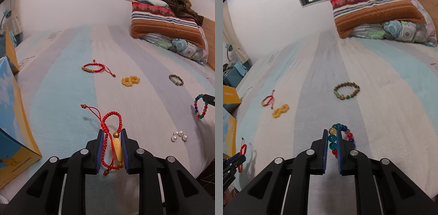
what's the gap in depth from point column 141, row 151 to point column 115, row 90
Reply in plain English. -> From the viewpoint, point column 115, row 90 is farther than point column 141, row 151 by approximately 15.4 centimeters.
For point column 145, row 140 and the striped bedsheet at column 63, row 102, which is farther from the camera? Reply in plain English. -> Of point column 145, row 140 and the striped bedsheet at column 63, row 102, the one with the larger depth is the striped bedsheet at column 63, row 102.
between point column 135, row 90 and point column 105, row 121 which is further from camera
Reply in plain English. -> Comparing point column 105, row 121 and point column 135, row 90, the more distant object is point column 135, row 90.
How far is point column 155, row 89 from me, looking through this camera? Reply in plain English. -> Point column 155, row 89 is at a depth of 24.5 centimeters.
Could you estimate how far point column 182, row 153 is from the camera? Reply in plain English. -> The distance between the lens and point column 182, row 153 is 13.9 centimeters.
